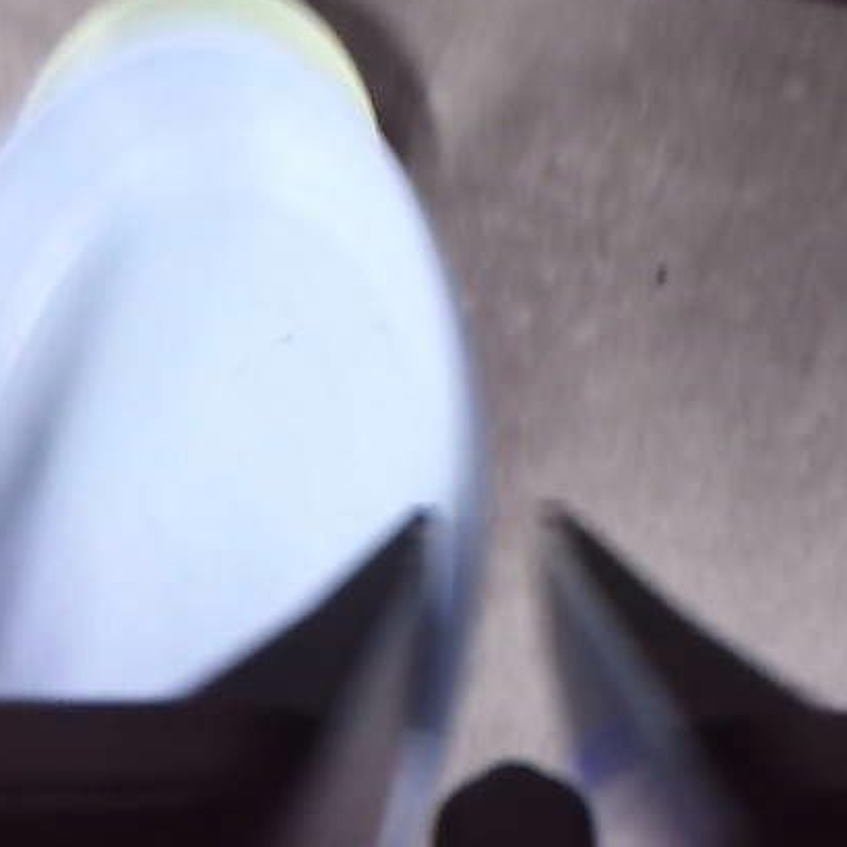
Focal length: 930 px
(1) To steer the gripper away from the green plate at <207, 7>, which vertical direction in the image is correct?
Solution: Down
(2) which way do i move the gripper sideways to get away from the green plate at <207, 7>?
Solution: Right
